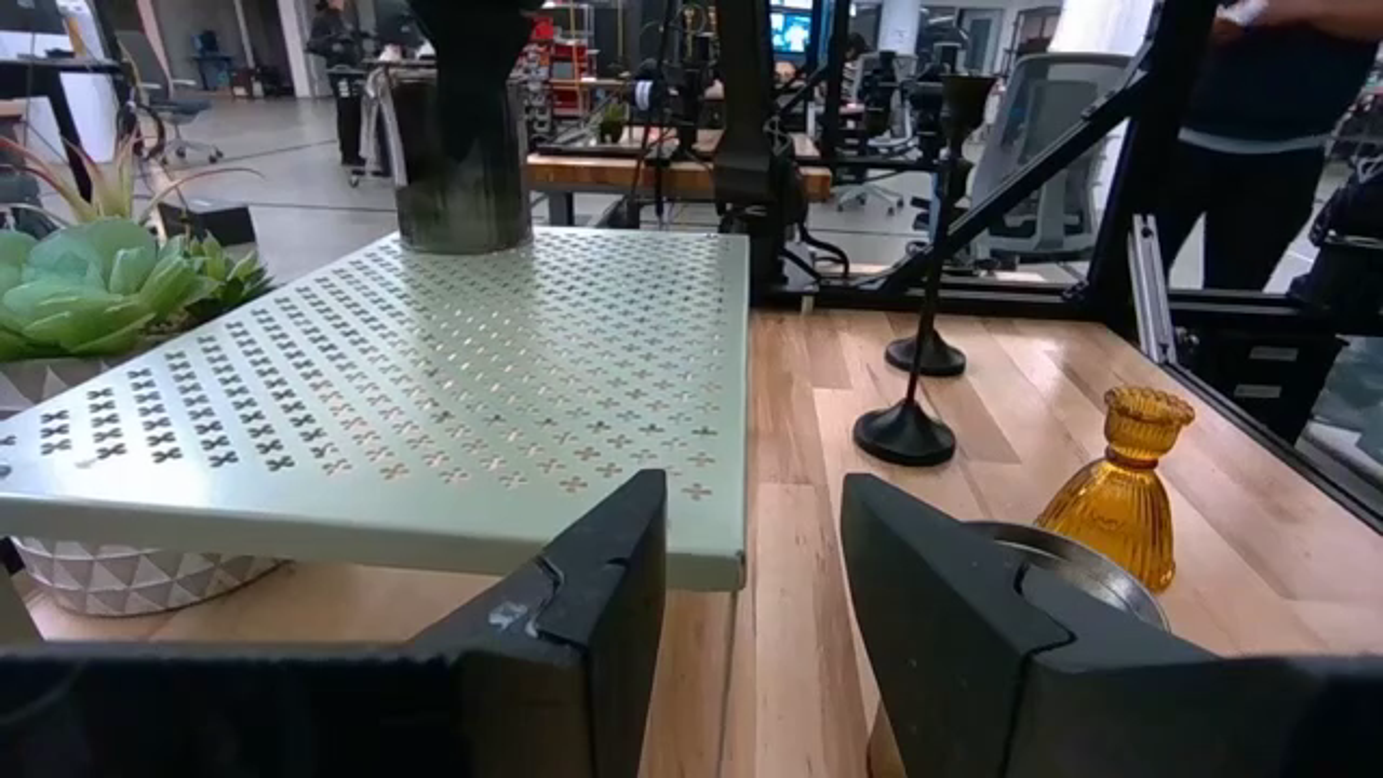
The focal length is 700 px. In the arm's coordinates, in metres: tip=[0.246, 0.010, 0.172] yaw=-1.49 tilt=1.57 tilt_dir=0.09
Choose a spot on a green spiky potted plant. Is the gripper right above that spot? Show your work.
Green spiky potted plant: pixel (102, 290)
Going straight down, the gripper lands at: (746, 712)
Gap right in the picture ≈ -0.255 m
Gap up in the picture ≈ 0.182 m
Picture right, in the arm's axes = (cos(yaw), sin(yaw)) = (cos(-1.49), sin(-1.49)) = (0.081, -0.997)
Picture up, in the arm's axes = (-sin(yaw), cos(yaw)) = (0.997, 0.081)
Move = gap right × picture right + gap up × picture up = -0.255 × (0.081, -0.997) + 0.182 × (0.997, 0.081) = (0.161, 0.269) m
New position = tip + move = (0.246, 0.010) + (0.161, 0.269) = (0.407, 0.279) m
Distance to move = √(0.161² + 0.269²) = 0.313 m
Lined up (within 0.02 m)? 0.313 ≥ 0.02, so no
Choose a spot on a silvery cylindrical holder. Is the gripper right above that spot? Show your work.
Silvery cylindrical holder: pixel (463, 184)
Going straight down, the gripper lands at: (746, 712)
Gap right in the picture ≈ -0.139 m
Gap up in the picture ≈ 0.294 m
Picture right, in the arm's axes = (cos(yaw), sin(yaw)) = (cos(-1.49), sin(-1.49)) = (0.081, -0.997)
Picture up, in the arm's axes = (-sin(yaw), cos(yaw)) = (0.997, 0.081)
Move = gap right × picture right + gap up × picture up = -0.139 × (0.081, -0.997) + 0.294 × (0.997, 0.081) = (0.282, 0.162) m
New position = tip + move = (0.246, 0.010) + (0.282, 0.162) = (0.528, 0.172) m
Distance to move = √(0.282² + 0.162²) = 0.325 m
Lined up (within 0.02 m)? 0.325 ≥ 0.02, so no
